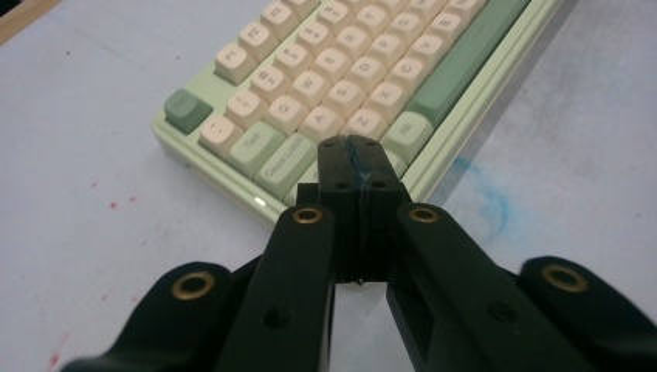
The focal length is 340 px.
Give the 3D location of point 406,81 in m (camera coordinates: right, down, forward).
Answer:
(0.038, -0.051, 0.164)

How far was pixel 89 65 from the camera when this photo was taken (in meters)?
0.263

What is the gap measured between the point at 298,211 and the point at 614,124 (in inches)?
7.02

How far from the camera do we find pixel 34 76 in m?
0.267

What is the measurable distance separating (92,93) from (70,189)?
82mm

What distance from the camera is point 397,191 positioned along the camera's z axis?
8.5 cm

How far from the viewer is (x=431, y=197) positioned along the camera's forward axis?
0.167 meters

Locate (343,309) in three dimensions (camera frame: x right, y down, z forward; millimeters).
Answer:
(6, 55, 150)

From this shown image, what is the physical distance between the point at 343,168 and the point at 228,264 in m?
0.101

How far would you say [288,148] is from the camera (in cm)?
15.8

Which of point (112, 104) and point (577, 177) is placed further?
point (112, 104)

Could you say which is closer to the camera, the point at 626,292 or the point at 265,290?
the point at 265,290

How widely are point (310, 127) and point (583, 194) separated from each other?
0.131 metres

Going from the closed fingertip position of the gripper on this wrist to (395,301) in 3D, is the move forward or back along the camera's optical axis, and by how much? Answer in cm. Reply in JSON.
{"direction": "back", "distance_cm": 2.5}

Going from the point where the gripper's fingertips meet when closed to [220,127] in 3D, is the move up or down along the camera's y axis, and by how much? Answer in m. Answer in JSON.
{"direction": "up", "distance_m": 0.024}

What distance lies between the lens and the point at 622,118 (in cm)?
16.9

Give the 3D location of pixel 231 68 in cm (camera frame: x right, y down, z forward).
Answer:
(-5.2, -6.3, 17.9)

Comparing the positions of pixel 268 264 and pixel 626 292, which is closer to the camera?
pixel 268 264

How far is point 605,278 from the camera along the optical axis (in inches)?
5.45

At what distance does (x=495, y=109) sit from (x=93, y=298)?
0.770 feet

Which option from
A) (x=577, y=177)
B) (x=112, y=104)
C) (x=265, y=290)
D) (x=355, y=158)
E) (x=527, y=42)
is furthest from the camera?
(x=112, y=104)

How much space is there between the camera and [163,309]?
0.056 m

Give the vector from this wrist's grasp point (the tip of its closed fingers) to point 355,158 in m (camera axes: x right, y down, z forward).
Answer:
(0.003, -0.004, -0.005)

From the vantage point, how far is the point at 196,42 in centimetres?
25.3

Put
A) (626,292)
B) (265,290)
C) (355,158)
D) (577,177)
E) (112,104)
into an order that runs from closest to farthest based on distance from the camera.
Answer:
(265,290) → (355,158) → (626,292) → (577,177) → (112,104)

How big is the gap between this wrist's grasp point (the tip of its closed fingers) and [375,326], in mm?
77

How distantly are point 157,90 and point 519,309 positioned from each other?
0.253 m
